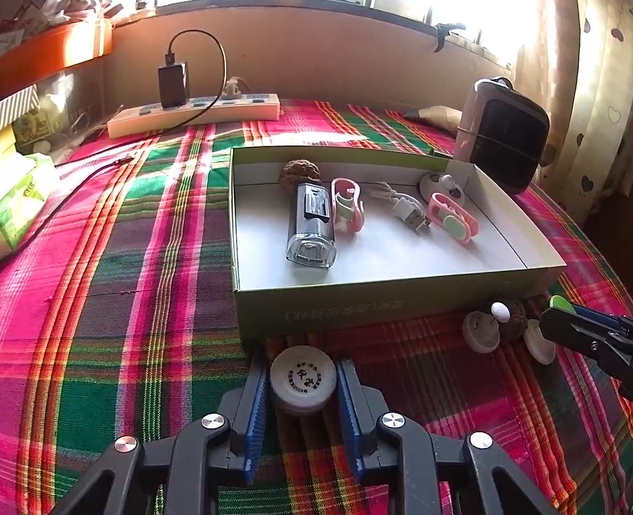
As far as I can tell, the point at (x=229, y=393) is 3 inches from the camera.
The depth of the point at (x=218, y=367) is 5 inches.
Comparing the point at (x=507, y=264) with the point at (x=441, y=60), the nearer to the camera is the point at (x=507, y=264).
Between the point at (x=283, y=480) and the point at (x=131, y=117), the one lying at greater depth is the point at (x=131, y=117).
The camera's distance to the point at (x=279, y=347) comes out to 5 inches.
